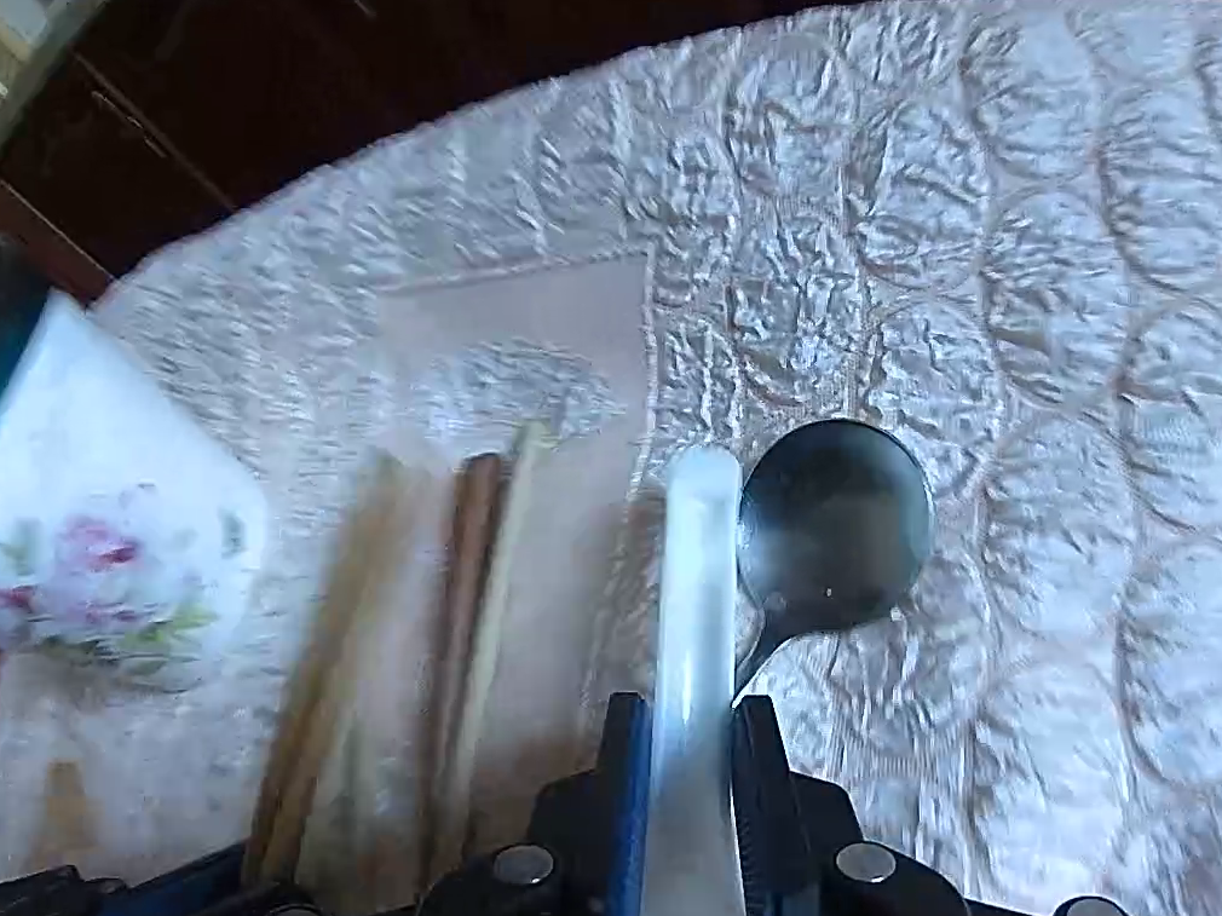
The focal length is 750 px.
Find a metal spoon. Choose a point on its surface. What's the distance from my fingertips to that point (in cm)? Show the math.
Where the fingertips would meet: at (680, 739), depth ≈ 12.9 cm
Metal spoon: at (837, 522), depth ≈ 13.9 cm
Ahead = object depth − fingertip depth = 13.9 − 12.9 = 1.0 cm
Right of the fingertips ≈ 3.0 cm
Down from the fingertips ≈ -3.9 cm
Distance = √(ahead² + right² + down²) = √(1.0² + 3.0² + (-3.9)²) = 5.0 cm
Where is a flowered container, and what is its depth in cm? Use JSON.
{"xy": [87, 497], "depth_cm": 16.0}
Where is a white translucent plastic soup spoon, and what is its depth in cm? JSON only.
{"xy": [695, 631], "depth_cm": 14.2}
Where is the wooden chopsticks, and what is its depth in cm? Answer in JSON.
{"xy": [474, 594], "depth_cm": 17.7}
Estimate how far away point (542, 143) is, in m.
0.180
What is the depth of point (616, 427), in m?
0.177
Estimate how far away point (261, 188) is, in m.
0.784
